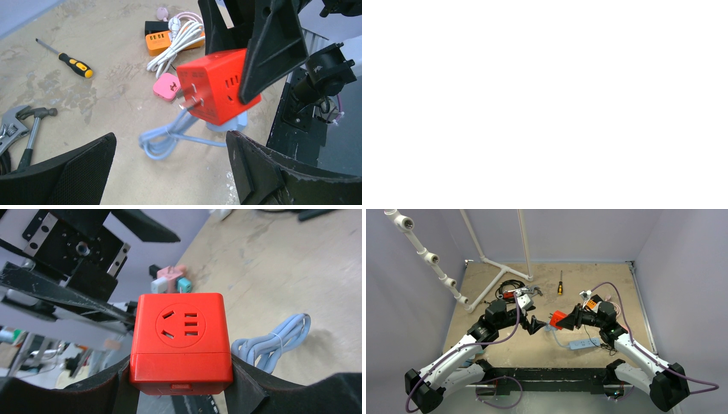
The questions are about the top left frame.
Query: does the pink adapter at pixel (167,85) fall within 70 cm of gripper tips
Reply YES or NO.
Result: YES
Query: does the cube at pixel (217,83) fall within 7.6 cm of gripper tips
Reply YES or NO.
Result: YES
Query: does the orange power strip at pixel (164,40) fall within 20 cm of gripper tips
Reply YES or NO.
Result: NO
